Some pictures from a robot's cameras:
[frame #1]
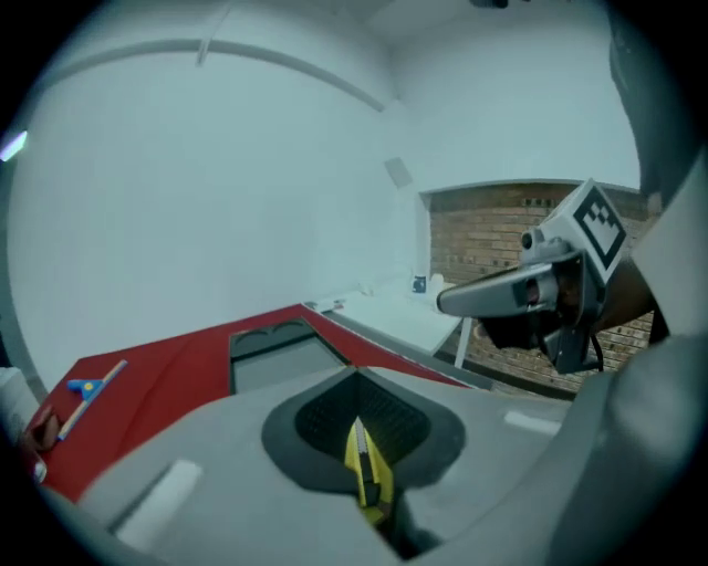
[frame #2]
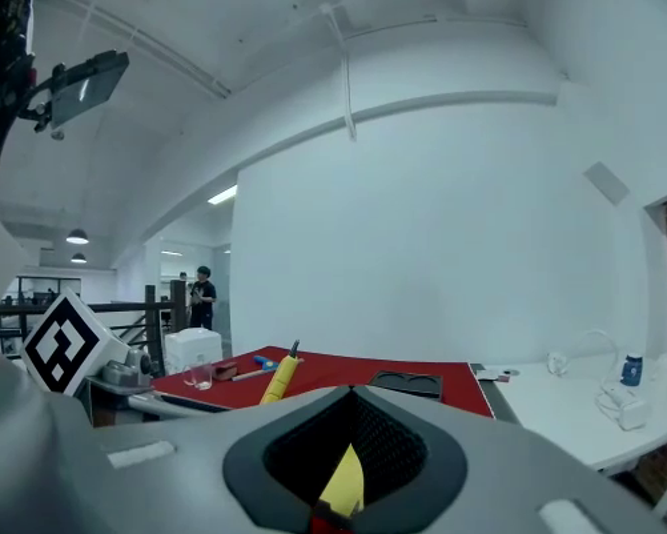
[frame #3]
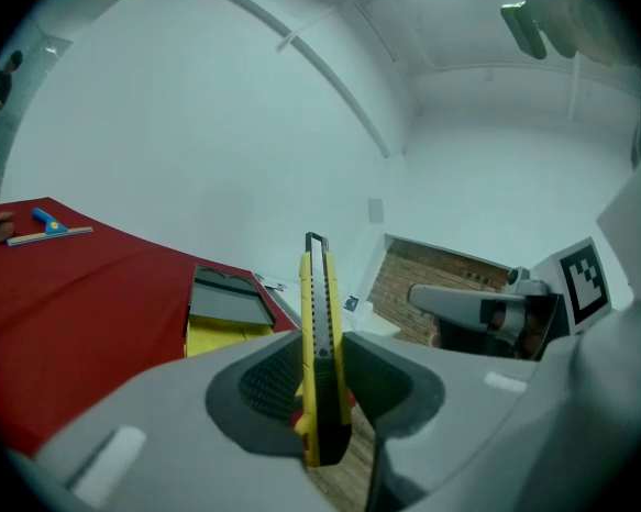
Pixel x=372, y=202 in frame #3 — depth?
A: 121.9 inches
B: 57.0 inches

B

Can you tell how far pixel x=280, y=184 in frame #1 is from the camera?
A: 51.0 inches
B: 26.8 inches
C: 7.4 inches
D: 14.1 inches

B

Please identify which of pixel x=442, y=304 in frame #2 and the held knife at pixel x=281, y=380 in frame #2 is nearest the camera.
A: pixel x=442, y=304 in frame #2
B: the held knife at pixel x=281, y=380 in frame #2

B

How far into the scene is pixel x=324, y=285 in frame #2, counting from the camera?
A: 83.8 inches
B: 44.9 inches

B

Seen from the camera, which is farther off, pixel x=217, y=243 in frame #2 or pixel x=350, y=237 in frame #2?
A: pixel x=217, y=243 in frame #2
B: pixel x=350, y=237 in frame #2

A

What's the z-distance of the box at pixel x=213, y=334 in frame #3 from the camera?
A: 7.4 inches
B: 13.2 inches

B

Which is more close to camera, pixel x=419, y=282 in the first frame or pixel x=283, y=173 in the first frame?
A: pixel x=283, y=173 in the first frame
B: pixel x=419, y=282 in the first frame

A

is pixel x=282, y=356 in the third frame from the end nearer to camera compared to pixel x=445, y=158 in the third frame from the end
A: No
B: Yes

B

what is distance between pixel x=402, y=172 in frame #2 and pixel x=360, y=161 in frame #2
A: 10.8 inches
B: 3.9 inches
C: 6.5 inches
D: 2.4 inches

A

